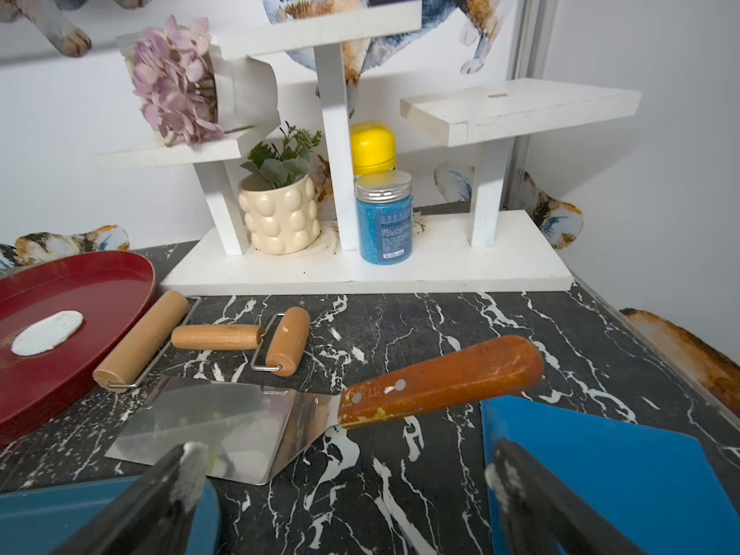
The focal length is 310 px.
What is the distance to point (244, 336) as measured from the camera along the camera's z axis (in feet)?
0.905

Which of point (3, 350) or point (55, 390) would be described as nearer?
point (55, 390)

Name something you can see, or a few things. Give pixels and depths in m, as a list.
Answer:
- disc (46, 332): 0.330 m
- metal spatula (214, 428): 0.234 m
- wooden double roller (216, 336): 0.280 m
- blue scraper card (613, 480): 0.185 m

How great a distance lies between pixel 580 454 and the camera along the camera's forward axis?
195mm

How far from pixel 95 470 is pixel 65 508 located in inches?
0.97

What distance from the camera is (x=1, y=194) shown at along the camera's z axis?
17.56 inches

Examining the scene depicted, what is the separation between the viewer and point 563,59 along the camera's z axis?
0.415m

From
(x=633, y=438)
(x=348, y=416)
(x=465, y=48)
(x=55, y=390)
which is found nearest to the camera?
(x=348, y=416)

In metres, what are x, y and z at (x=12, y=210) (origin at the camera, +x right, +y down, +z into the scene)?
(-0.580, -0.102, 0.460)

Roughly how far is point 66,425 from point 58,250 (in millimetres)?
420

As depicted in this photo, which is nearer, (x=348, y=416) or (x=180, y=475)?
(x=180, y=475)

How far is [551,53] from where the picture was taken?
43.4 cm

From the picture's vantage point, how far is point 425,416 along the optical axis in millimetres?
232

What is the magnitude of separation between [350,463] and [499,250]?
333 mm

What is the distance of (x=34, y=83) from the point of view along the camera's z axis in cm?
38.5

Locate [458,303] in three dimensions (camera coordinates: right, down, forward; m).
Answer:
(0.089, 0.025, 0.327)

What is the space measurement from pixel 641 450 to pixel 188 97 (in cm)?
39.5

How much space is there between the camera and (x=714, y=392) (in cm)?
28.9
